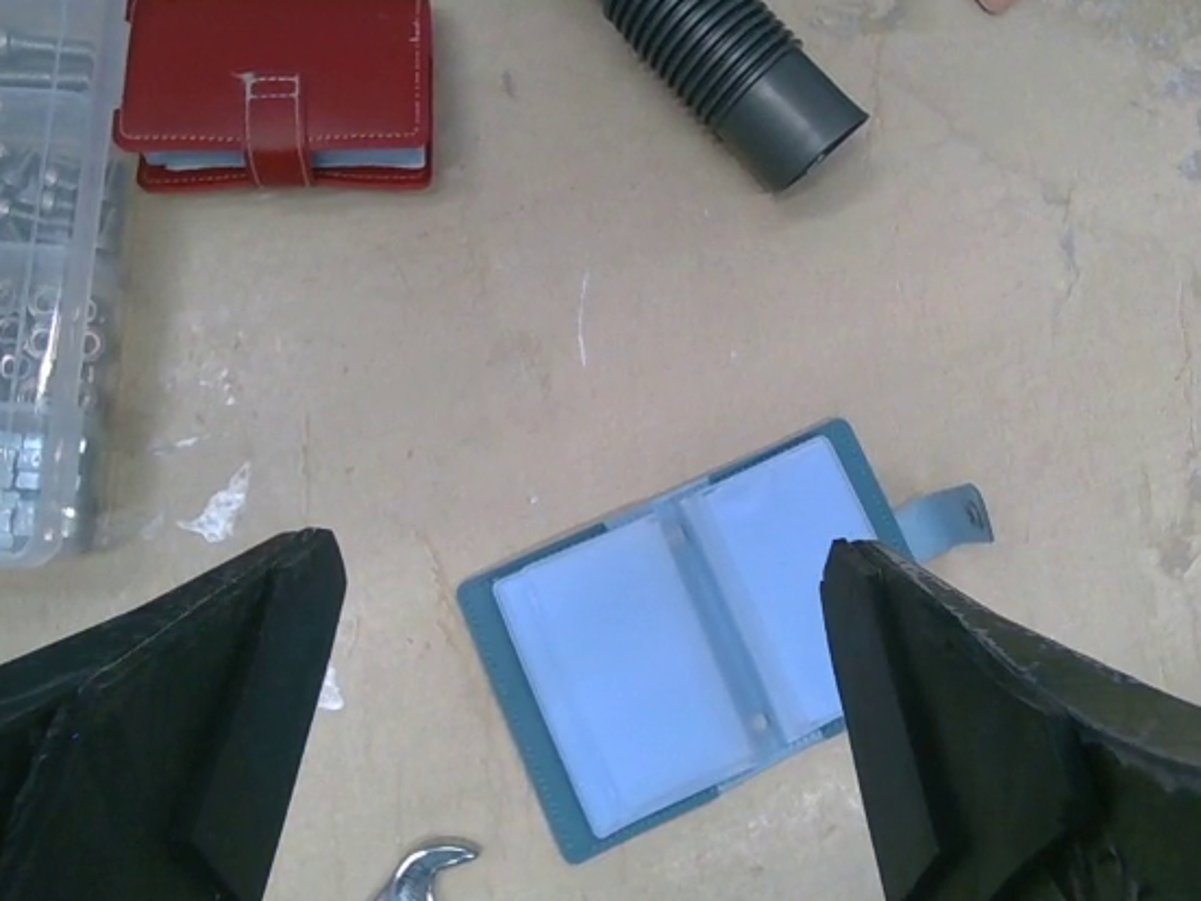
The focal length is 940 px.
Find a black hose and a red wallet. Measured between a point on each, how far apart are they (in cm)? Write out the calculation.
Black hose: at (682, 7), depth: about 33.7 cm
Red wallet: at (279, 77), depth: about 32.2 cm
Offset across the image: about 14.3 cm
Depth offset = 33.7 - 32.2 = 1.5 cm
Distance = sqrt(offset across the image^2 + depth offset^2) = sqrt(14.3^2 + 1.5^2) = 14.4 cm
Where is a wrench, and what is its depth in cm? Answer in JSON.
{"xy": [440, 856], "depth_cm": 31.8}
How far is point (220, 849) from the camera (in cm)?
10.5
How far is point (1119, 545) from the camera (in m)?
0.37
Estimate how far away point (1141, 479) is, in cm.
37.4
